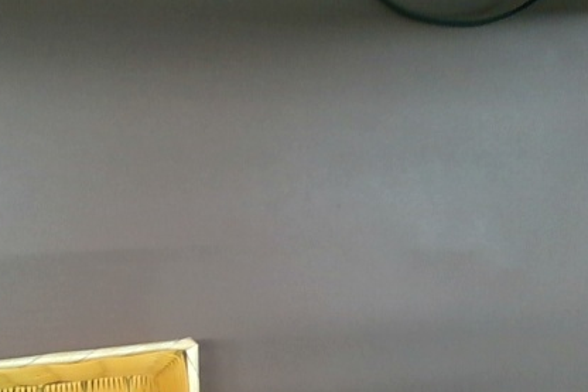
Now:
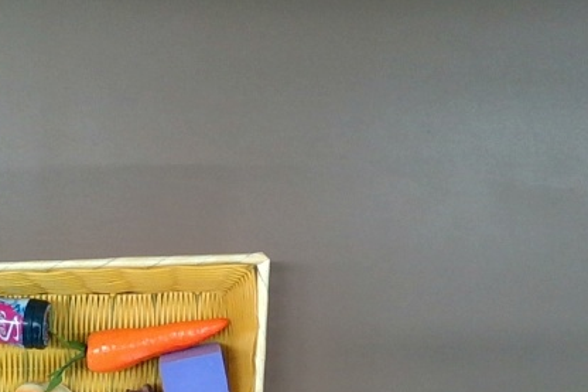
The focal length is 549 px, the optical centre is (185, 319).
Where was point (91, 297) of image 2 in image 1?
[18, 390]
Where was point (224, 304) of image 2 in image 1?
[155, 387]
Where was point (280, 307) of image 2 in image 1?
[212, 384]
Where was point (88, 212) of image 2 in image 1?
[9, 304]
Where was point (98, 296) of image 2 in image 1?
[25, 388]
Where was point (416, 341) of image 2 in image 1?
out of view
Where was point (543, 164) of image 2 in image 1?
[444, 230]
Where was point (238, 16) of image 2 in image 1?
[148, 103]
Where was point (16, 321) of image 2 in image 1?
out of view
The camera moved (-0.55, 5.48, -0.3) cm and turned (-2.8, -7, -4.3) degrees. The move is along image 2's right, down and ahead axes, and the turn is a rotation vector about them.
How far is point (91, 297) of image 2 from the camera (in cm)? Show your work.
Same point in image 1: (18, 390)
Lens distortion: small
Corrected for the turn = (18, 390) rotated by (2.8, 7, 4.3) degrees = (86, 351)
Shift in y = 351 − 297 = 54 px
Pixels from centre = 351 − 319 = 32 px
Depth = (focal length × move down − pixels from centre × move ahead) / shift = (549 × 5.48 − 32 × (-0.3)) / 54 = (3008.52 − (-9.6)) / 54 = 3018.12 / 54 = 55.9 cm
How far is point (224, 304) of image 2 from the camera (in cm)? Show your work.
Same point in image 1: (155, 387)
Lens distortion: small
Corrected for the turn = (155, 387) rotated by (2.8, 7, 4.3) degrees = (218, 360)
Shift in y = 360 − 304 = 56 px
Pixels from centre = 360 − 319 = 41 px
Depth = (focal length × move down − pixels from centre × move ahead) / shift = (549 × 5.48 − 41 × (-0.3)) / 56 = (3008.52 − (-12.3)) / 56 = 3020.82 / 56 = 53.9 cm
